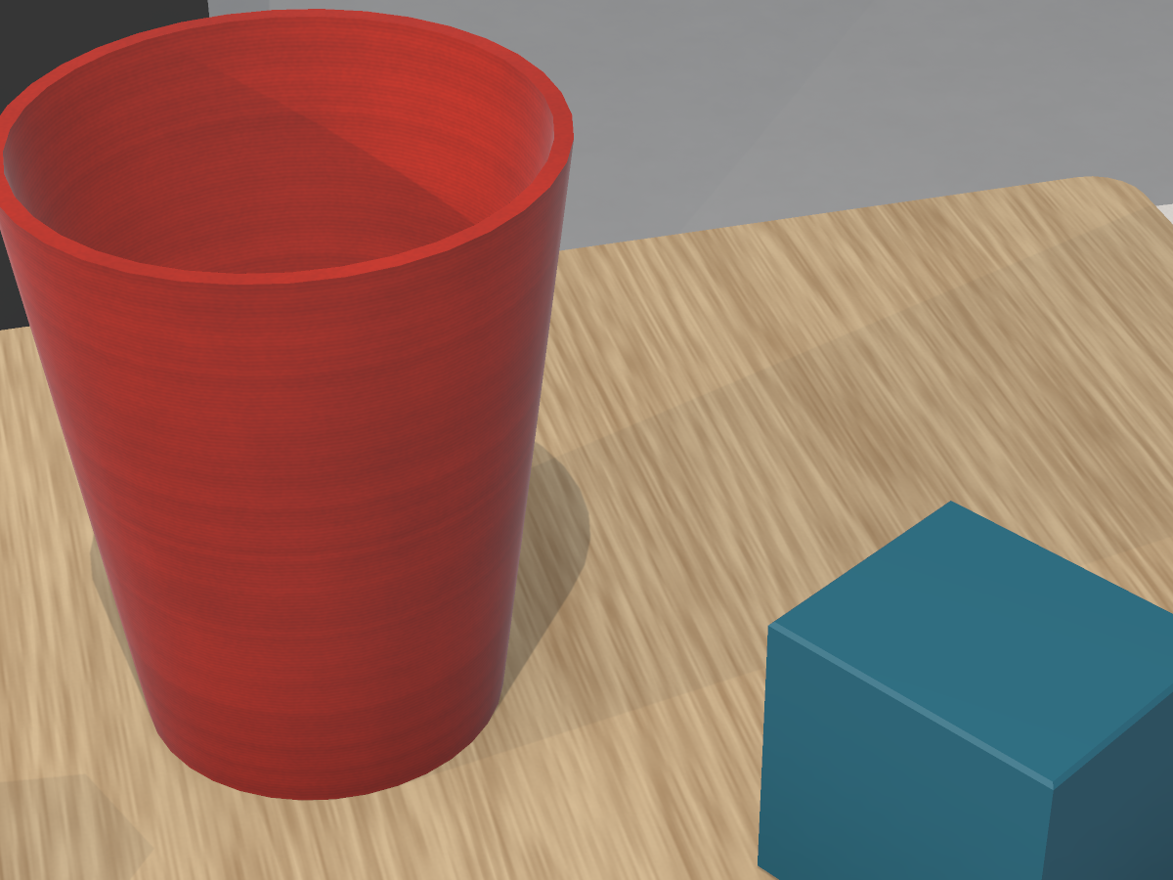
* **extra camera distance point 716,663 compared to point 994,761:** 9.6 centimeters
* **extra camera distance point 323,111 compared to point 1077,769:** 7.6 centimeters
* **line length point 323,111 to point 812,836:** 14.7 centimeters
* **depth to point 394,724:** 41.7 centimeters
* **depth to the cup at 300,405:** 36.7 centimeters
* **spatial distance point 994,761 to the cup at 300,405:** 11.2 centimeters
